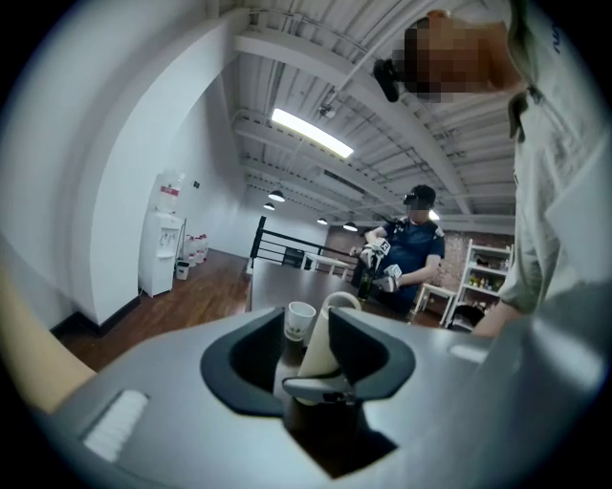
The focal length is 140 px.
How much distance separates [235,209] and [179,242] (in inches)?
118.75

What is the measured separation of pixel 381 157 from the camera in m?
2.392

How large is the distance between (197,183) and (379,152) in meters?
3.207

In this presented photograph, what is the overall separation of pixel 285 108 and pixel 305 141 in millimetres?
880

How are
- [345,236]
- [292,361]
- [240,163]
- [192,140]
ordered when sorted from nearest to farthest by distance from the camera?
[292,361], [192,140], [240,163], [345,236]

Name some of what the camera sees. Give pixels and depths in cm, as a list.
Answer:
- bottle (320,343): 17.9 cm

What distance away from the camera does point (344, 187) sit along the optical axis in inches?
144.59

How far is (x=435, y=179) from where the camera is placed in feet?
7.403

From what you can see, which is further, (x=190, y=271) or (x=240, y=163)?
(x=240, y=163)

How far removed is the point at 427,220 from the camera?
2.758ft

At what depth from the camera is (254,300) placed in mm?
486

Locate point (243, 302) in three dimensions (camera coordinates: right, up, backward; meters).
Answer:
(-0.883, -0.865, -1.817)

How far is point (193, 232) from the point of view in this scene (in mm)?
2276

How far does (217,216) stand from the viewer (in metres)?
3.414

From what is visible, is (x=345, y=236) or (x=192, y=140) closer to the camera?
(x=192, y=140)

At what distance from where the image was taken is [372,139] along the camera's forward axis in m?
2.031

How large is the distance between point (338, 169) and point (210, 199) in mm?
2851

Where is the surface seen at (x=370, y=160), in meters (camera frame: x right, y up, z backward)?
(1.313, 1.646, -2.625)
